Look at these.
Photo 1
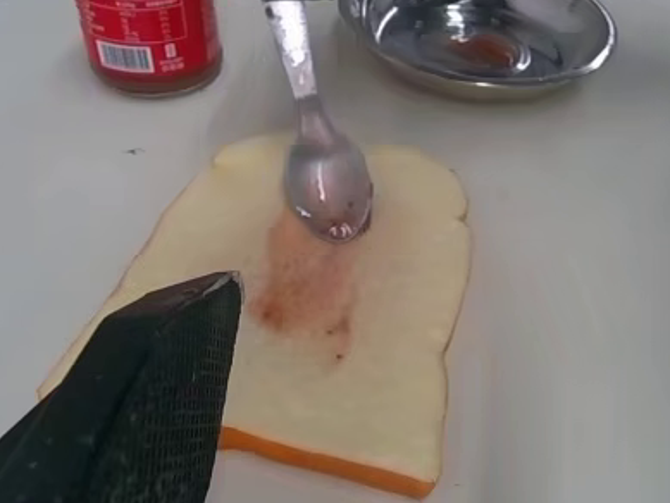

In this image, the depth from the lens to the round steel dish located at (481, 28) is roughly 13.8 in.
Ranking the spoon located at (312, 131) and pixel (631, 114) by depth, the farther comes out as pixel (631, 114).
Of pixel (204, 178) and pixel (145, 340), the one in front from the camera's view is pixel (145, 340).
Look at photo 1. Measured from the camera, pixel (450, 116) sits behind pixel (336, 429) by 4.6 in.
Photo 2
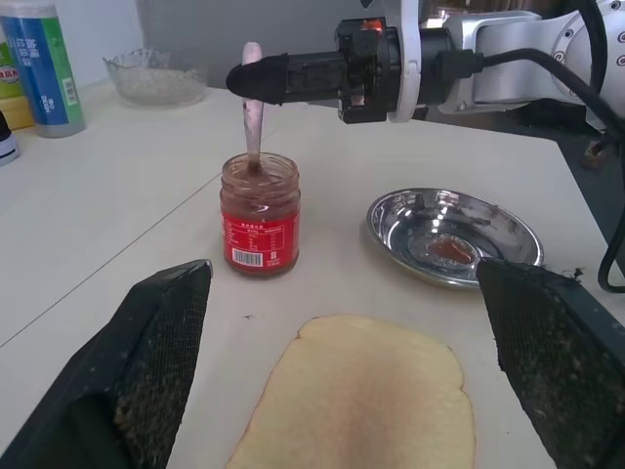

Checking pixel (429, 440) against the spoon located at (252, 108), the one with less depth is pixel (429, 440).
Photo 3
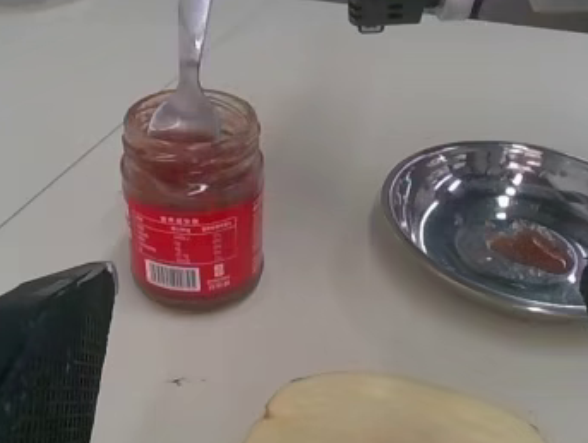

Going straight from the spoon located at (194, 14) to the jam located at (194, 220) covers 3.0 in.
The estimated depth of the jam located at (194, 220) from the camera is 10.1 in.
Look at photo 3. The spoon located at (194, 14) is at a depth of 9.7 in.
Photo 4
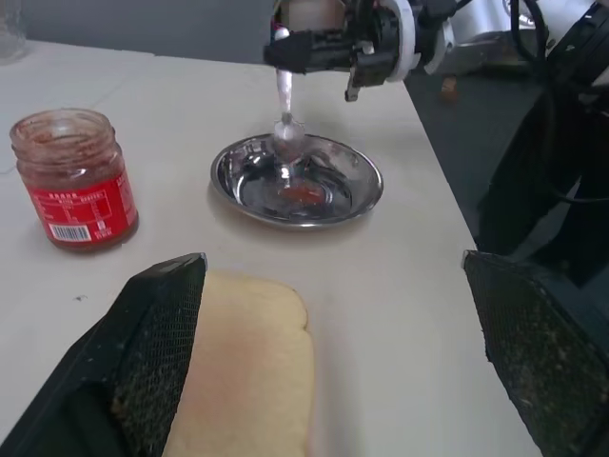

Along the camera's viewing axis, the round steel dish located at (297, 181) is 12.9 in out.
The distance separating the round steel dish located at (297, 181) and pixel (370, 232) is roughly 3.2 in.
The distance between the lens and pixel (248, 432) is 6.3 in.
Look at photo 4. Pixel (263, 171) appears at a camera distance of 13.0 in.
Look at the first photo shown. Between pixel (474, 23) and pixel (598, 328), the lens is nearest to pixel (598, 328).
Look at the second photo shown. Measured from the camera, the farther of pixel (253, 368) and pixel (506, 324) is pixel (253, 368).
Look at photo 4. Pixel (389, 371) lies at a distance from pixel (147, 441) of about 6.3 in.
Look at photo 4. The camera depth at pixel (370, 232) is 11.4 in.
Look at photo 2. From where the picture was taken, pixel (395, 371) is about 8.3 in away.
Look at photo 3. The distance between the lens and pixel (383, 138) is 16.7 in.
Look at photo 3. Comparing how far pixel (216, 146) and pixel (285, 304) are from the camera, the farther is pixel (285, 304).
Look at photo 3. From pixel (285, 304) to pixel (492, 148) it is 5.9 in.
